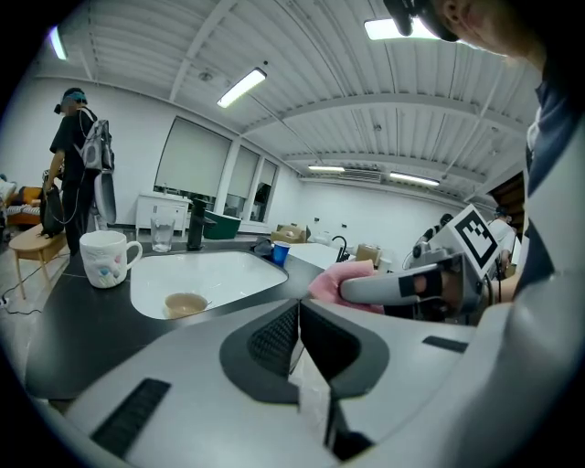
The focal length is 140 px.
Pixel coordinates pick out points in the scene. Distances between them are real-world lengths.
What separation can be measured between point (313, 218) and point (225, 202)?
124.28 inches

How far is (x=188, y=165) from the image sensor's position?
2611 millimetres

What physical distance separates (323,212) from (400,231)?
2.718 meters

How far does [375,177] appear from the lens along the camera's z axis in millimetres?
3563

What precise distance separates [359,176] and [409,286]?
4.504 metres

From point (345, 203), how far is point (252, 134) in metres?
3.651

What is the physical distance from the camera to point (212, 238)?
288.7 cm

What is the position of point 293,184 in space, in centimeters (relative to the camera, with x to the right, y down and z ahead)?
(-3.6, -193.1, 521.5)

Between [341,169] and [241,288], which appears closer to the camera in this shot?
[241,288]

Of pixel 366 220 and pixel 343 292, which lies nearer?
pixel 343 292

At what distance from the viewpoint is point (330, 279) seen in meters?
0.144

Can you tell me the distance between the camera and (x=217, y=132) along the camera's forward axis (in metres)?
2.801

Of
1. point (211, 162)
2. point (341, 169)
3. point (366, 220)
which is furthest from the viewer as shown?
point (366, 220)

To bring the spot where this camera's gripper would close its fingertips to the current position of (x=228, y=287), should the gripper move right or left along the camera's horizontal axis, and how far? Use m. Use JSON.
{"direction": "left", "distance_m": 0.174}

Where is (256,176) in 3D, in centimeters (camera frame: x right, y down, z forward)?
(-120.3, -177.9, 406.6)

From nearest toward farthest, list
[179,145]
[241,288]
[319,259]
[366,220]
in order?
1. [241,288]
2. [319,259]
3. [179,145]
4. [366,220]

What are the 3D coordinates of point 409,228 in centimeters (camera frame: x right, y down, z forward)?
(349.5, -16.6, 351.9)

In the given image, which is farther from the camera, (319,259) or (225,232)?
(225,232)

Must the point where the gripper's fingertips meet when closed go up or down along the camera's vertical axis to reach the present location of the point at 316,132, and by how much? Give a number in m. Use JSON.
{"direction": "up", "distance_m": 2.344}

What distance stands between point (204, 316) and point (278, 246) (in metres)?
0.363

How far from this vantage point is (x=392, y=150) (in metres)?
2.374

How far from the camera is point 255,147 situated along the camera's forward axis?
371.4 cm

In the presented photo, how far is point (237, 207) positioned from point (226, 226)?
1172 mm

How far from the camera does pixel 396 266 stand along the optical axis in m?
3.720

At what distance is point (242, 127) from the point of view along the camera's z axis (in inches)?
117.00

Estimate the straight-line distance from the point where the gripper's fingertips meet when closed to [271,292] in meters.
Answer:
0.263

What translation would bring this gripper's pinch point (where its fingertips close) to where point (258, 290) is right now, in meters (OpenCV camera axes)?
(-0.104, 0.096, 0.231)
